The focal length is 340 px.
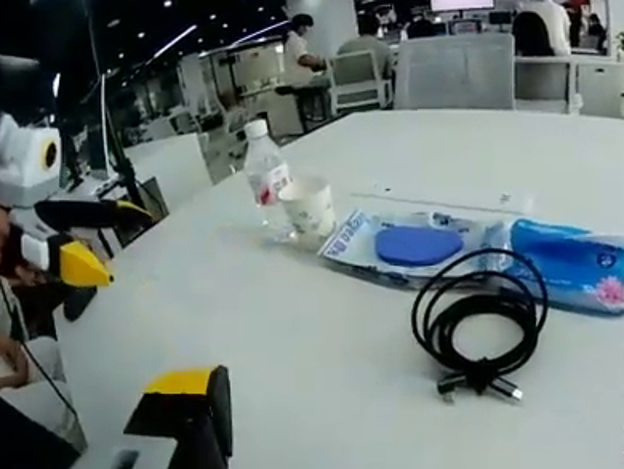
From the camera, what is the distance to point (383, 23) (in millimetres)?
3044

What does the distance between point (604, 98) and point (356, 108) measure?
90.39 inches

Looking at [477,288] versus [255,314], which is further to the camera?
[255,314]

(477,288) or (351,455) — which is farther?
(477,288)

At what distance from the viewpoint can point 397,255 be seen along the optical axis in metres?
0.391

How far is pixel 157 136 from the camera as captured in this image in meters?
3.277

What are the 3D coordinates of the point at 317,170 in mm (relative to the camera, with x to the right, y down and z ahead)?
(10, -146, 775)

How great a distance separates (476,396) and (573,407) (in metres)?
0.082

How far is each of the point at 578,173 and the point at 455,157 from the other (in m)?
0.256

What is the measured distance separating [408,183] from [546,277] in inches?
13.84

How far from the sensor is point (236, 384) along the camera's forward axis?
0.319 m

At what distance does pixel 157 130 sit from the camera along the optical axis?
333.0 centimetres

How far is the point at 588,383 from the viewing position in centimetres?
18.7

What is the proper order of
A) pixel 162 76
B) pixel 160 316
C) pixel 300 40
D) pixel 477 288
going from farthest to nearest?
pixel 162 76 > pixel 300 40 > pixel 160 316 > pixel 477 288

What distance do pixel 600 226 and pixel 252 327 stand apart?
464 millimetres

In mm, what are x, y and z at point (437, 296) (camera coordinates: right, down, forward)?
(118, 61, 304)

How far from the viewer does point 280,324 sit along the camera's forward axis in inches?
14.85

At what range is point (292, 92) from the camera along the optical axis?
3.849m

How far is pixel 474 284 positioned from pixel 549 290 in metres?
0.081

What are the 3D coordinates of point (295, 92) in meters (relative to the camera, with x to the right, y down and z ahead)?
(-0.281, -1.668, 3.823)

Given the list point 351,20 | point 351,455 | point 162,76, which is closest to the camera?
point 351,455

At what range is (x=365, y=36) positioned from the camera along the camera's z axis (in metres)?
2.725

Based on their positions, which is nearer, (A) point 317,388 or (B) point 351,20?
(A) point 317,388
